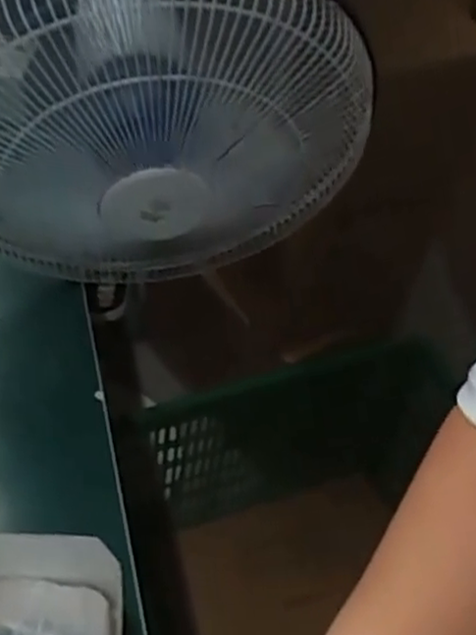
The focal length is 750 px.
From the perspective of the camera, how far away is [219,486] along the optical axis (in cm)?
138.3

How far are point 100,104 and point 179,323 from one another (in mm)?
1204

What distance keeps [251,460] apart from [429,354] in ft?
1.347

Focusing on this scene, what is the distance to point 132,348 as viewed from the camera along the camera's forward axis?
1.751 meters

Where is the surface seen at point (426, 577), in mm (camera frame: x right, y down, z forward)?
(89, 123, 349)

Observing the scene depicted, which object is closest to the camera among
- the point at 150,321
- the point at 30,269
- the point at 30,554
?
the point at 30,554

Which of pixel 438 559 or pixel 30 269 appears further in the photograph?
pixel 30 269

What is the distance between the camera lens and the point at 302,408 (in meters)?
1.373

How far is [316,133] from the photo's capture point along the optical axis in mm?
687

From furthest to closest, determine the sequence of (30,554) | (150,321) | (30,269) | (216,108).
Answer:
1. (150,321)
2. (30,269)
3. (216,108)
4. (30,554)

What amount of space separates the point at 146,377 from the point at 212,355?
175mm

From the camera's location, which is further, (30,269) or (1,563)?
(30,269)

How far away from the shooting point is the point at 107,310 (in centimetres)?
109.4

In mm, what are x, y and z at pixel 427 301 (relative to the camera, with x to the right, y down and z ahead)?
(365, -29, 1461)

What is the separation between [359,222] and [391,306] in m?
0.268

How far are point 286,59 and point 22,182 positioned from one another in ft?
0.810

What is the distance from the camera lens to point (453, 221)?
53.00 inches

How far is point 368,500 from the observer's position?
1.538 meters

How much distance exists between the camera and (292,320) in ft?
4.660

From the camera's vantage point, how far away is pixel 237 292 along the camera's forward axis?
4.332ft

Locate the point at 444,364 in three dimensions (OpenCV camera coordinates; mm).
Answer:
(406, 94, 1487)

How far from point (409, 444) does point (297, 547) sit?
0.312 metres

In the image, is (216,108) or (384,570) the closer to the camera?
(384,570)
